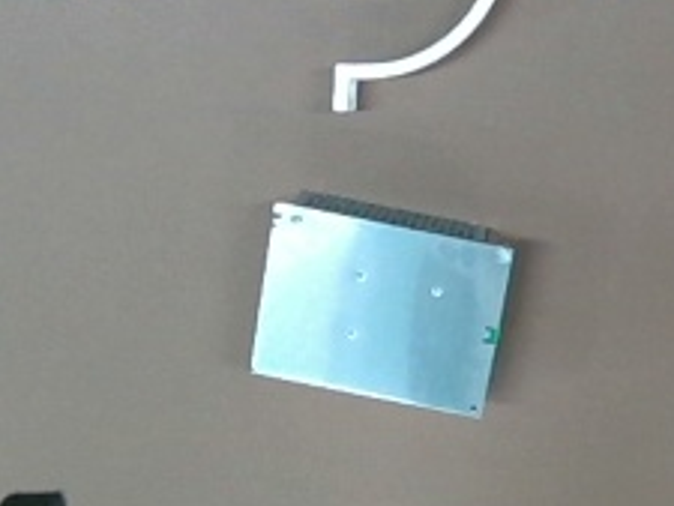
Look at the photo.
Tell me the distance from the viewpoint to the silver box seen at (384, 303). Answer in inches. ~24.6 in
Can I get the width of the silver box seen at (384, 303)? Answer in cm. ~12.7 cm
